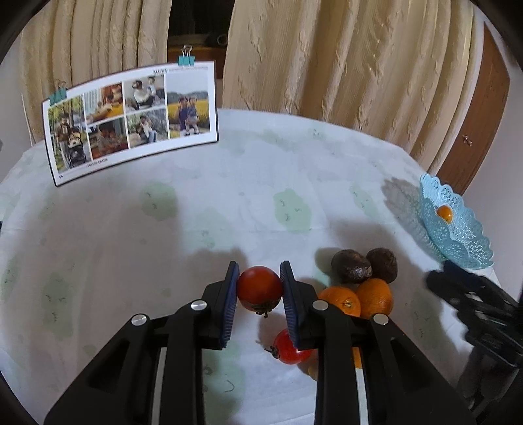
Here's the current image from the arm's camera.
If the box drawn around the photo card located at x=130, y=121 is expanded until it covers the red tomato located at x=259, y=288 too, which vertical edge of the box stays where it was, the right or left one?
=> Left
If a sideways scanning beam hits the photo card located at x=130, y=121 after the red tomato located at x=259, y=288, is it travelling toward the right or left?
=> Left
